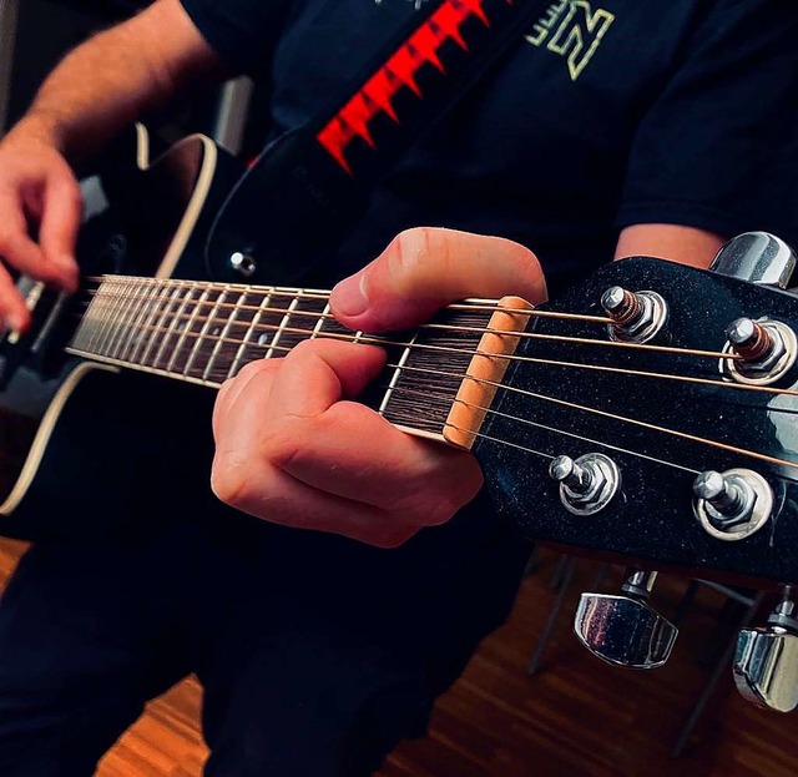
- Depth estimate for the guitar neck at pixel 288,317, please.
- 0.616 metres
